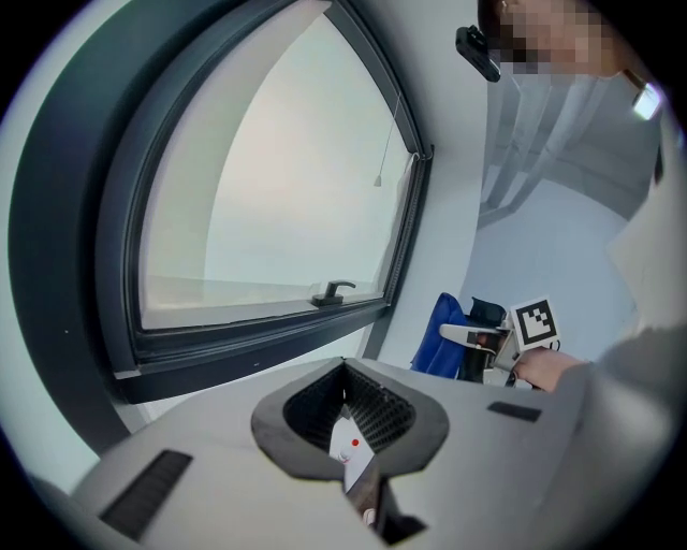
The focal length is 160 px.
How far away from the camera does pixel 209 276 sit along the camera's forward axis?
21.1cm

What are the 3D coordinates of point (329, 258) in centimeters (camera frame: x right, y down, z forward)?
(-3.3, -5.1, 42.9)

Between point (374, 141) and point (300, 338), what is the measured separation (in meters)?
0.60

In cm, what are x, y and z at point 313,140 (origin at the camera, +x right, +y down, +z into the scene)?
(-5.6, -28.1, 27.1)

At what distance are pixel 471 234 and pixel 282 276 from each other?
2.472 ft

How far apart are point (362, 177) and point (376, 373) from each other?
49.3 cm

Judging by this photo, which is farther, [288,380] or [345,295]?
[345,295]

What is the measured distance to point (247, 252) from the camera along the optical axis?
9.95 inches

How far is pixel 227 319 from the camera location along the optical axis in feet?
0.70

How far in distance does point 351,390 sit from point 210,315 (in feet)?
0.76

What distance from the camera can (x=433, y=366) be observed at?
238mm

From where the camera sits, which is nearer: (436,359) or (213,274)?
(213,274)

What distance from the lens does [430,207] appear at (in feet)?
2.25

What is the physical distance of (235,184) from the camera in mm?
200

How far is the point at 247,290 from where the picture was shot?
0.892 feet

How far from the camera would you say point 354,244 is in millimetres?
503

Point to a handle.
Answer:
[332, 292]

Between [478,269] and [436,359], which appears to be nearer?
[436,359]
